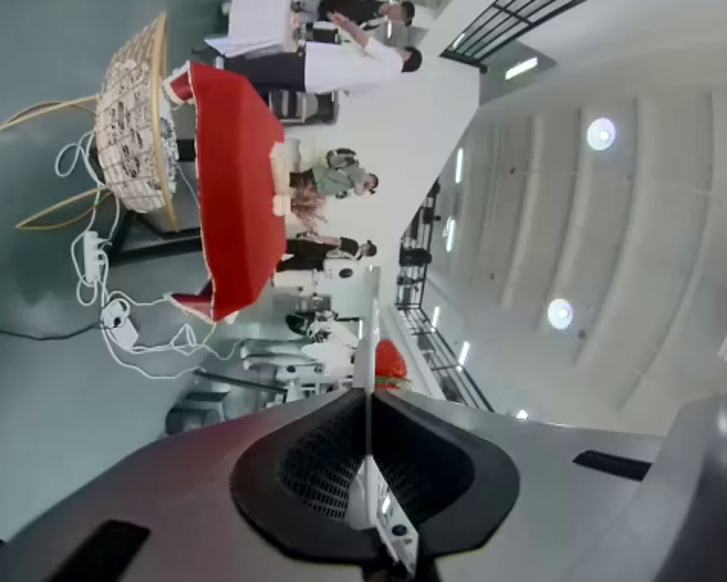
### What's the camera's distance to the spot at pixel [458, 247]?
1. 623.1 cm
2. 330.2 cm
1

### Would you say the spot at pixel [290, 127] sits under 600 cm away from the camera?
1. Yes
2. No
1

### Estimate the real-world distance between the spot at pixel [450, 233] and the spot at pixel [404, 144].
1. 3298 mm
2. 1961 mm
1

